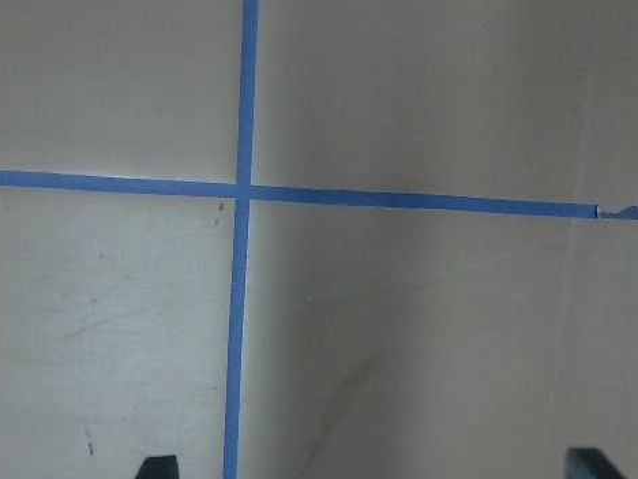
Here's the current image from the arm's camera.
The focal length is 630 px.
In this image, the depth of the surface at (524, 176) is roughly 44.4 cm.
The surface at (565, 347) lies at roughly 46.4 cm from the camera.
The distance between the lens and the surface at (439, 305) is 45.5 cm.
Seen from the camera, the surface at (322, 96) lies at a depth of 42.9 cm.
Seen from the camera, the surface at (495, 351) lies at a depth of 46.2 cm.
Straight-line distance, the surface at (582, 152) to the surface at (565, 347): 14.3 cm.
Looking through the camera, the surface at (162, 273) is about 44.3 cm away.
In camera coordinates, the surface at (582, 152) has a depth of 44.3 cm.
